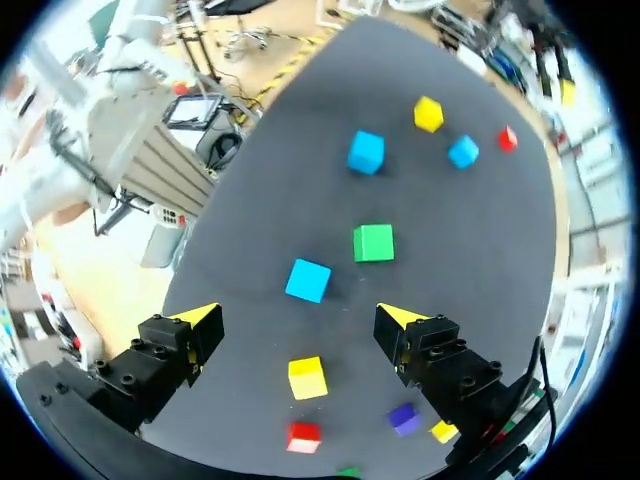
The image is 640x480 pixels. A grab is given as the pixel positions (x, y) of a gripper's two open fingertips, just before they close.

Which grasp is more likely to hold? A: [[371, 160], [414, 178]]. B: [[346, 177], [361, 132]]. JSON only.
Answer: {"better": "B", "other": "finger_hits_object"}

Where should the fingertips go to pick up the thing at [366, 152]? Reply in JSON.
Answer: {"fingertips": [[339, 149], [386, 164]]}

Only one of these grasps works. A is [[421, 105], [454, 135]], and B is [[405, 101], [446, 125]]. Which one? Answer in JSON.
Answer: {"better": "B", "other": "finger_hits_object"}

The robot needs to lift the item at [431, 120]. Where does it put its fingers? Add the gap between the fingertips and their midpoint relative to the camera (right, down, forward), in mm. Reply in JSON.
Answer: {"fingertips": [[409, 102], [443, 131]], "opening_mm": 62, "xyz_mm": [164, -159, 222]}

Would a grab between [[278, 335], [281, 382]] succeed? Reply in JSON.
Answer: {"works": false, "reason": "slips"}

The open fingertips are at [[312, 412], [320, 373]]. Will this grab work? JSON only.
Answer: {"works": false, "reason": "finger_hits_object"}

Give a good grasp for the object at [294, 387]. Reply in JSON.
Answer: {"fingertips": [[281, 378], [334, 368]]}

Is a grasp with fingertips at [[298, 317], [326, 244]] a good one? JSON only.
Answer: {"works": true}

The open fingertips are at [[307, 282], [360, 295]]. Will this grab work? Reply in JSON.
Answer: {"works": false, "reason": "finger_hits_object"}

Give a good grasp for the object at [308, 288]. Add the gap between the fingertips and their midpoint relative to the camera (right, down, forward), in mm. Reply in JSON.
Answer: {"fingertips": [[280, 269], [334, 287]], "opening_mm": 51, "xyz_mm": [1, 41, 187]}

